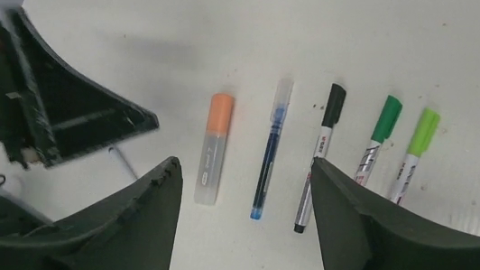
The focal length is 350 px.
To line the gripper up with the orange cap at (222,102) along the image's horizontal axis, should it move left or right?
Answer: left
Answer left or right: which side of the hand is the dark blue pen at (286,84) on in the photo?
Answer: right
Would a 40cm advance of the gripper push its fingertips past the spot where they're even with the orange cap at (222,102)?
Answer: yep
